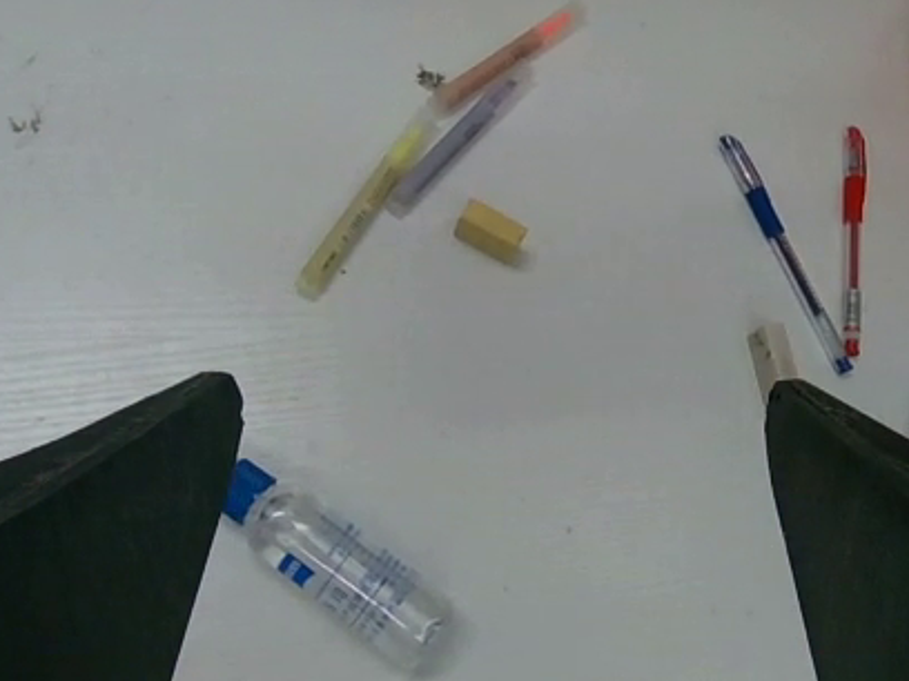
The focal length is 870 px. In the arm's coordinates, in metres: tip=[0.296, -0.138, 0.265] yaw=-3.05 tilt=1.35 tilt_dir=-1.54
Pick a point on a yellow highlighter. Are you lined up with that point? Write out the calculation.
Yellow highlighter: pixel (413, 141)
Spot straight below the gripper: (366, 574)
Offset right in the image ≈ 0.007 m
Offset up in the image ≈ 0.218 m
Image right, in the arm's axes = (cos(yaw), sin(yaw)) = (cos(-3.05), sin(-3.05)) = (-0.996, -0.091)
Image up, in the arm's axes = (-sin(yaw), cos(yaw)) = (0.091, -0.996)
Move = offset right × image right + offset up × image up = 0.007 × (-0.996, -0.091) + 0.218 × (0.091, -0.996) = (0.013, -0.218) m
Target = tip + move = (0.296, -0.138) + (0.013, -0.218) = (0.309, -0.356) m
Length of the move = √(0.013² + (-0.218)²) = 0.218 m
Lined up (within 0.02 m)? 0.218 ≥ 0.02, so no
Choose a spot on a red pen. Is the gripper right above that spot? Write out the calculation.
Red pen: pixel (854, 190)
Spot straight below the gripper: (366, 574)
Offset right in the image ≈ 0.264 m
Offset up in the image ≈ 0.229 m
Image right, in the arm's axes = (cos(yaw), sin(yaw)) = (cos(-3.05), sin(-3.05)) = (-0.996, -0.091)
Image up, in the arm's axes = (-sin(yaw), cos(yaw)) = (0.091, -0.996)
Move = offset right × image right + offset up × image up = 0.264 × (-0.996, -0.091) + 0.229 × (0.091, -0.996) = (-0.242, -0.252) m
Target = tip + move = (0.296, -0.138) + (-0.242, -0.252) = (0.054, -0.390) m
Length of the move = √((-0.242)² + (-0.252)²) = 0.349 m
Lined up (within 0.02 m)? 0.349 ≥ 0.02, so no
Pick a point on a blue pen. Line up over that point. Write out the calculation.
Blue pen: pixel (729, 145)
Spot straight below the gripper: (366, 574)
Offset right in the image ≈ 0.186 m
Offset up in the image ≈ 0.246 m
Image right, in the arm's axes = (cos(yaw), sin(yaw)) = (cos(-3.05), sin(-3.05)) = (-0.996, -0.091)
Image up, in the arm's axes = (-sin(yaw), cos(yaw)) = (0.091, -0.996)
Move = offset right × image right + offset up × image up = 0.186 × (-0.996, -0.091) + 0.246 × (0.091, -0.996) = (-0.163, -0.262) m
Target = tip + move = (0.296, -0.138) + (-0.163, -0.262) = (0.133, -0.400) m
Length of the move = √((-0.163)² + (-0.262)²) = 0.309 m
Lined up already (within 0.02 m)? 0.309 ≥ 0.02, so no
